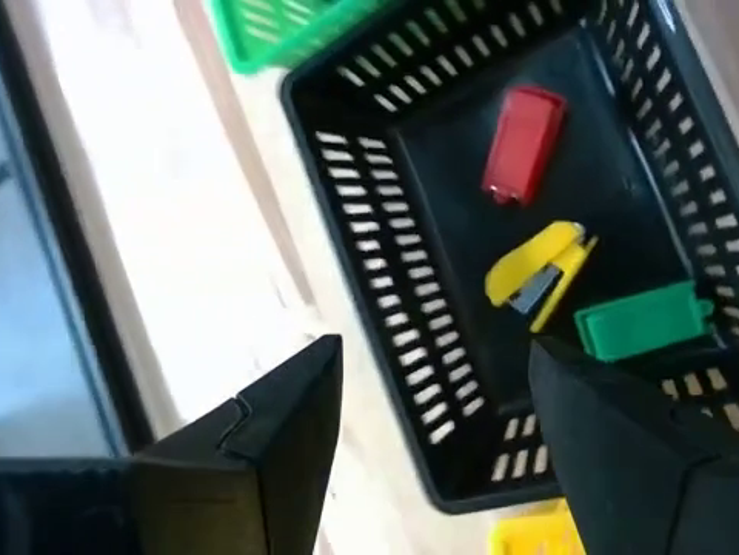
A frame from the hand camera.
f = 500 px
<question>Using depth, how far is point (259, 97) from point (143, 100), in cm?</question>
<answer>7.9 cm</answer>
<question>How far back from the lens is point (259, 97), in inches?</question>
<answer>9.5 in</answer>
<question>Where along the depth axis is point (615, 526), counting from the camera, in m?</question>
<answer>0.070 m</answer>
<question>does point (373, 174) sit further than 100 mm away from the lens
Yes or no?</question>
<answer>yes</answer>
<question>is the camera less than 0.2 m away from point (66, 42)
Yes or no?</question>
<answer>no</answer>
